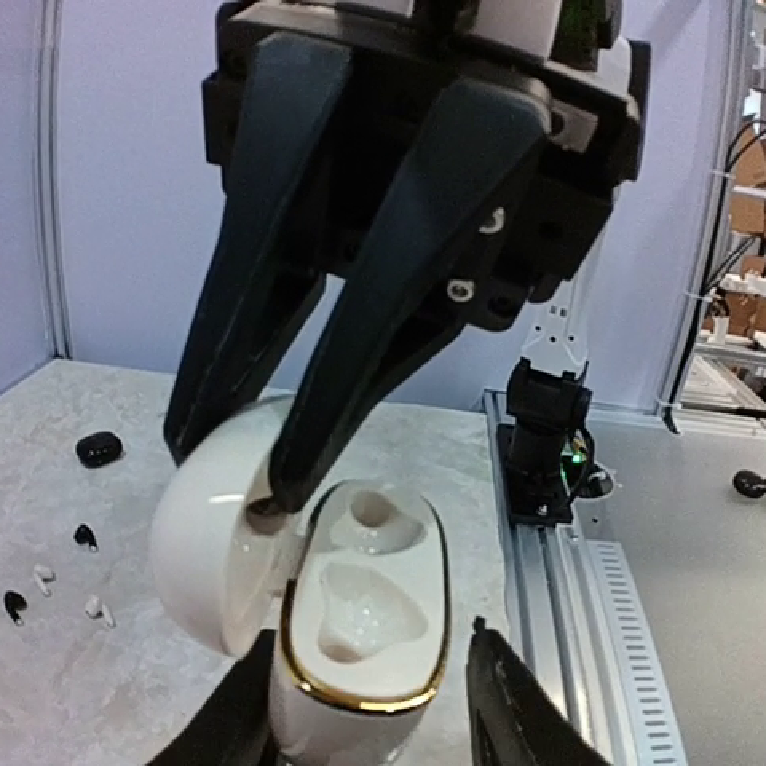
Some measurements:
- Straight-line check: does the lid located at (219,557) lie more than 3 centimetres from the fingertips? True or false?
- true
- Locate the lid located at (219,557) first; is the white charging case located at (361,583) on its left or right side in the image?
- right
